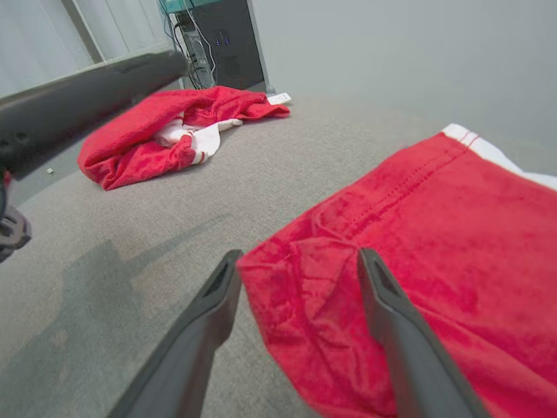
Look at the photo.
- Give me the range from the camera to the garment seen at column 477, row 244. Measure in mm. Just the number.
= 101
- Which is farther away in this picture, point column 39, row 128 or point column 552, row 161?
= point column 552, row 161
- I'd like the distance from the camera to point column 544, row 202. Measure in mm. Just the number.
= 105
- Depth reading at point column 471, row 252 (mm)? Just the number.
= 99
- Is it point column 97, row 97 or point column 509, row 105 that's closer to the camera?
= point column 97, row 97
